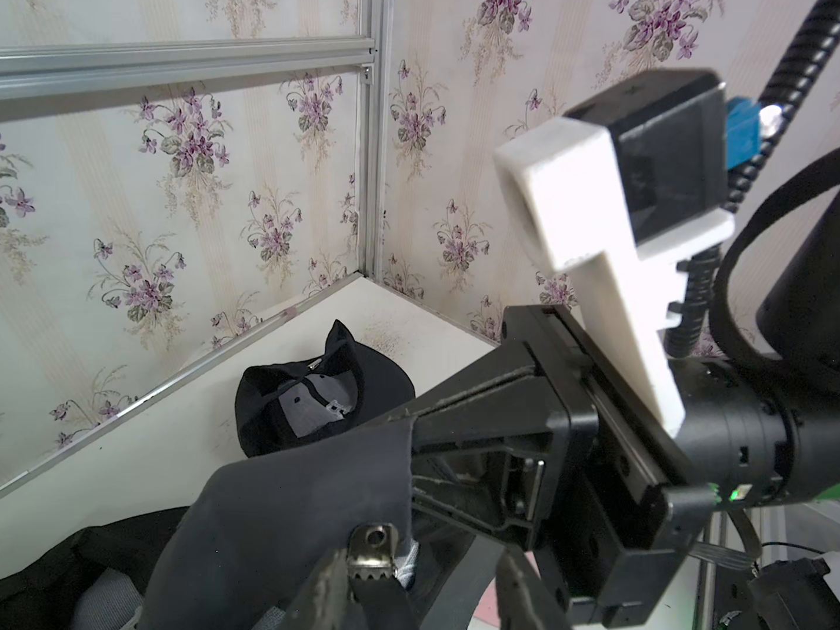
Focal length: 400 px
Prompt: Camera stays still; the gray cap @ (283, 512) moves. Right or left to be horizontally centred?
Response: Right

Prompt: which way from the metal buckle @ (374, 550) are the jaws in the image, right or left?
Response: Right

